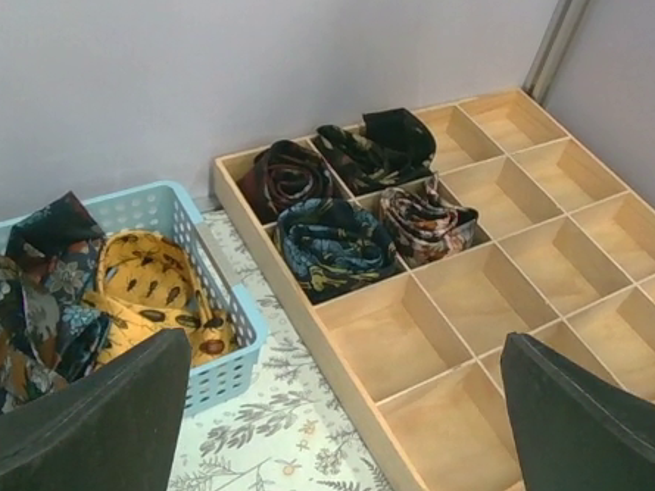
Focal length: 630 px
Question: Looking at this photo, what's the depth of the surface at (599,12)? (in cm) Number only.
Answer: 76.4

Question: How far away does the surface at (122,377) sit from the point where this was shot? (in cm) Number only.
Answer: 11.2

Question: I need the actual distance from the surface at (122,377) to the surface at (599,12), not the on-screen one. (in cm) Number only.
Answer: 81.1

